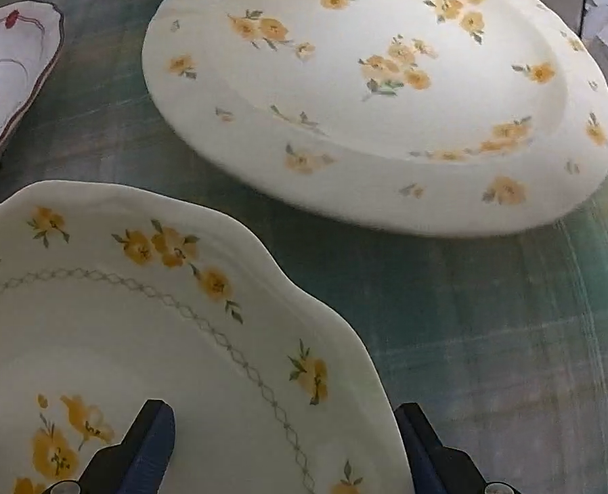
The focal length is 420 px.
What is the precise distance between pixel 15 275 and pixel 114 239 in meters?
0.04

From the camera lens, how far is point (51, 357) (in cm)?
11.9

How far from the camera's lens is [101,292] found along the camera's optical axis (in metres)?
0.12

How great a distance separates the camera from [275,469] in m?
0.10

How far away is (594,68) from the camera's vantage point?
152 millimetres

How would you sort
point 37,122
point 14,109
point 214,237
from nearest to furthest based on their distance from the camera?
point 214,237 → point 14,109 → point 37,122

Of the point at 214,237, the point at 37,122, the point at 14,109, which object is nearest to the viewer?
the point at 214,237

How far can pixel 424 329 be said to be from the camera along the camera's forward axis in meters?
0.14

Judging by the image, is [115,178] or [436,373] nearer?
[436,373]

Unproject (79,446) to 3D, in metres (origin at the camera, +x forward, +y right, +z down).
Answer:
(0.109, -0.072, 0.062)

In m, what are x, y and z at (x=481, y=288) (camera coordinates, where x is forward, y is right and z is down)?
(0.141, 0.064, 0.014)

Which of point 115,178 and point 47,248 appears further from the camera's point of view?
point 115,178

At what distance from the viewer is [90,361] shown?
0.391ft

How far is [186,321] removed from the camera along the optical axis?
4.68 inches

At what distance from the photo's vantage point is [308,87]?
0.567 ft

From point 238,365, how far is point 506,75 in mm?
175

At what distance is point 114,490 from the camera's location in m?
0.07

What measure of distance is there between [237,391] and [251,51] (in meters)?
0.14

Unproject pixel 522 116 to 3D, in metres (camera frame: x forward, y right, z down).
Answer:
(0.156, 0.093, -0.059)

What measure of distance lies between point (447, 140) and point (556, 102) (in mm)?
54

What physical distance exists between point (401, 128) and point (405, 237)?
51 millimetres

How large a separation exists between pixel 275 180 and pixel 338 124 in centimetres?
6.2
